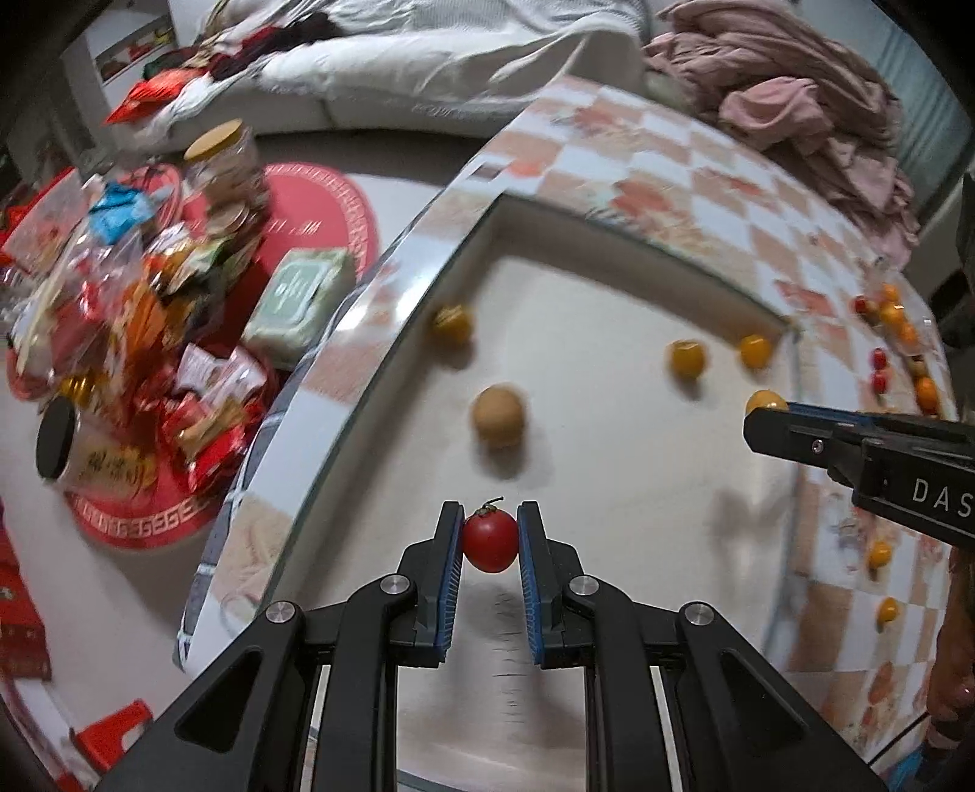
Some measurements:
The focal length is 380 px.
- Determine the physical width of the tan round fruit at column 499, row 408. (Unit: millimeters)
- 23mm.
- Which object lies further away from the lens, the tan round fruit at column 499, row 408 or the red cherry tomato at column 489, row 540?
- The tan round fruit.
